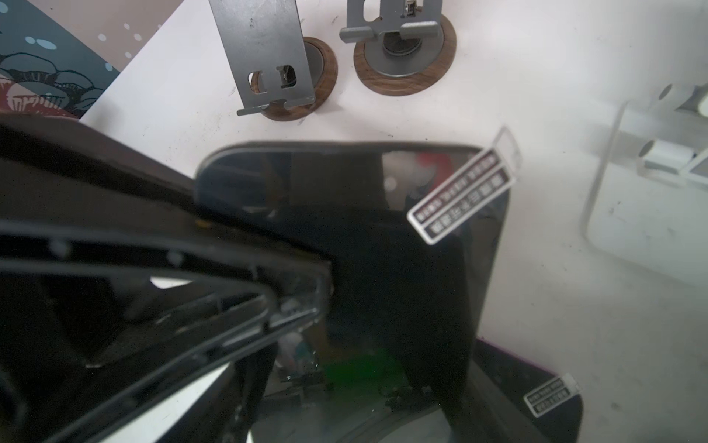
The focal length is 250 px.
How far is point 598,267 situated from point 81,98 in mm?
623

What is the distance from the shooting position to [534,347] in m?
0.154

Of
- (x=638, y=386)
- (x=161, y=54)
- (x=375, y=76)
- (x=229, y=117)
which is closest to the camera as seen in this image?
(x=638, y=386)

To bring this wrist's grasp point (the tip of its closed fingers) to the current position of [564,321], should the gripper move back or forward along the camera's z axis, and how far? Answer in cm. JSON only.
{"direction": "forward", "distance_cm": 5.9}

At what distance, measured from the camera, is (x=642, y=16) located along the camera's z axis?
19.6 centimetres

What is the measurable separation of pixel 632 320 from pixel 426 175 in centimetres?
18.7

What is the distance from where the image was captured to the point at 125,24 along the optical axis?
360 mm

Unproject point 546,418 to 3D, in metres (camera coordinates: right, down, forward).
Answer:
(0.106, 0.101, 0.135)

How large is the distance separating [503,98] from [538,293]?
0.144 meters

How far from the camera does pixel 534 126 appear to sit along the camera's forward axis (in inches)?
7.51

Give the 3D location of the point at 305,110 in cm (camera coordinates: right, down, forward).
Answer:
(-4.5, -9.7, 23.9)

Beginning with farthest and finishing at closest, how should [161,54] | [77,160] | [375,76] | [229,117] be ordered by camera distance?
1. [161,54]
2. [229,117]
3. [375,76]
4. [77,160]

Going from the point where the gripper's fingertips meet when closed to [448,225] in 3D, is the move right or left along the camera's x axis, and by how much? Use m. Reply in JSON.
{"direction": "right", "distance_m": 0.022}

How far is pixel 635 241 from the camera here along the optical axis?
15.5 cm

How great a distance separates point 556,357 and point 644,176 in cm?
12.7

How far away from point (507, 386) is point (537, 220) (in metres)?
0.101

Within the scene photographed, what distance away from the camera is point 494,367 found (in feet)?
0.483

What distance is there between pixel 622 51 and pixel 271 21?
27.4cm

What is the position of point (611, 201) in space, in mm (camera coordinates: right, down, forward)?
(172, -11, 164)

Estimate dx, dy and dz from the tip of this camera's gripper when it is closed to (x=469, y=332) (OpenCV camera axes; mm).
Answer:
(32, -21, -26)

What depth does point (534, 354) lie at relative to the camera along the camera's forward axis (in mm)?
153

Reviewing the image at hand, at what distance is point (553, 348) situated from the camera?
0.151m

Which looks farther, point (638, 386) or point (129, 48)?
point (129, 48)

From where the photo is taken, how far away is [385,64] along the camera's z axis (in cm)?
22.6

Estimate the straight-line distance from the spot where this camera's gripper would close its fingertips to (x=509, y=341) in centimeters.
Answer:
11.9

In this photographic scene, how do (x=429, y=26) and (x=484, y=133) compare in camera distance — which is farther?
(x=484, y=133)

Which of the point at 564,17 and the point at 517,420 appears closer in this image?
the point at 517,420
